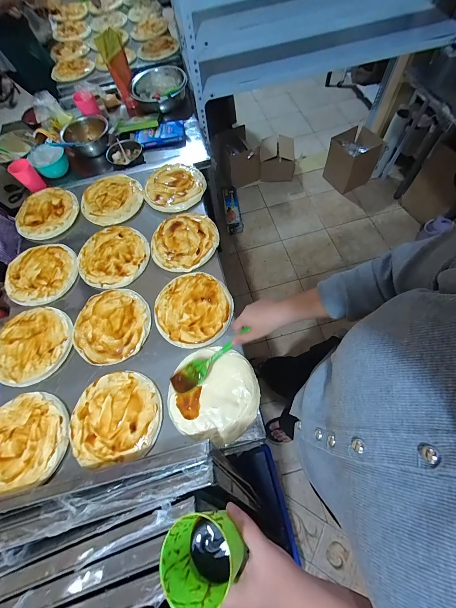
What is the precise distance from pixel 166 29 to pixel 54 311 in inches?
63.17

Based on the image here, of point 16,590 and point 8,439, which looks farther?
point 8,439

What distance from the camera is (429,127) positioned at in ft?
4.692

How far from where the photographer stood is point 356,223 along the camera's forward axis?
165.1 centimetres

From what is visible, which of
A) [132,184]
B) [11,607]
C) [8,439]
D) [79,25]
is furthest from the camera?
[79,25]

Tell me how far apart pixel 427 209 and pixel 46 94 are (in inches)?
81.71

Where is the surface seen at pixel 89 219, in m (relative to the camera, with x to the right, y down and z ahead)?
(-0.446, -0.275, 0.835)

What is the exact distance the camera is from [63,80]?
47.29 inches

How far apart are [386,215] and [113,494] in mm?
1906

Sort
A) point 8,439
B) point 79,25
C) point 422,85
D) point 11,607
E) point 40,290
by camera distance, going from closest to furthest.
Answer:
1. point 11,607
2. point 8,439
3. point 40,290
4. point 422,85
5. point 79,25

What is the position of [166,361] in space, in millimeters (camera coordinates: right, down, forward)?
(-149, 137, 644)

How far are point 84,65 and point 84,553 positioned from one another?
1.833 m

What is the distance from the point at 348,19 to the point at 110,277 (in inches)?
56.07

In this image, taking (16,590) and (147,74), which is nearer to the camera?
(16,590)

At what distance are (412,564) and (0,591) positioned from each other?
0.614 m

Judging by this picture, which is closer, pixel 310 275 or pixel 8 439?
pixel 8 439

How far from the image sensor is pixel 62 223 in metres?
0.821

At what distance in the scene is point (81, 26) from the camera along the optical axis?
4.693 feet

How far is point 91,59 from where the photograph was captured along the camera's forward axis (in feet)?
4.181

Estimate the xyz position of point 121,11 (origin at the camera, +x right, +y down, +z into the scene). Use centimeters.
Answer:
(-61.8, -170.3, 145.8)

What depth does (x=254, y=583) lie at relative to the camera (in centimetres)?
29.4

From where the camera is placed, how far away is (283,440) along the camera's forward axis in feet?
3.995

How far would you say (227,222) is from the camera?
1.654 metres
